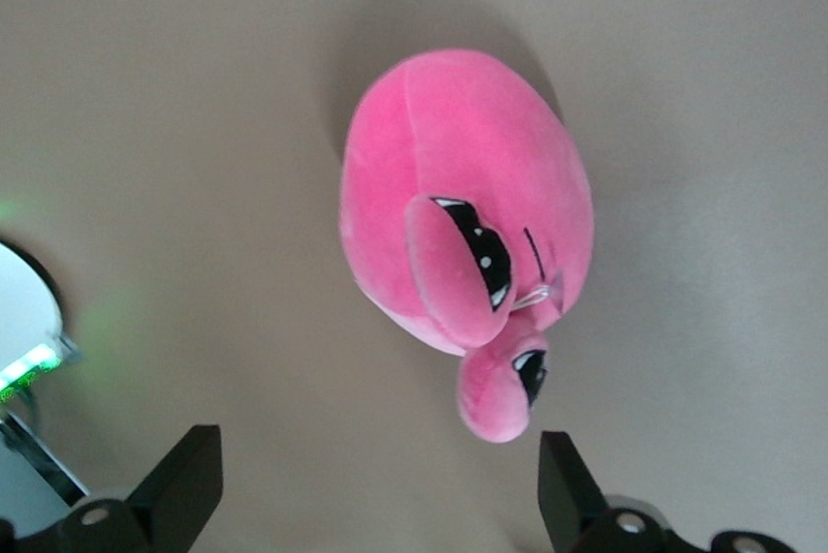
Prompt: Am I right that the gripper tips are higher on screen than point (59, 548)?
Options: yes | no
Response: yes

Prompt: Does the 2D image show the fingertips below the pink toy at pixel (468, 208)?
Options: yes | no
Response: yes

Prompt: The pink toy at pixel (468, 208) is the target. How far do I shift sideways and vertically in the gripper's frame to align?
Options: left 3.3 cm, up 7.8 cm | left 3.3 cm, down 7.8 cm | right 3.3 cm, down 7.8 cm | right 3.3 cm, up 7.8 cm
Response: right 3.3 cm, up 7.8 cm

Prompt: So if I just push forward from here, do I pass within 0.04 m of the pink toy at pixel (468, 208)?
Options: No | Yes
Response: No

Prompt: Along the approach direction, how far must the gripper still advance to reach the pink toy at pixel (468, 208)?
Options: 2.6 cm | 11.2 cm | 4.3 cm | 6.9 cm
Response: 6.9 cm

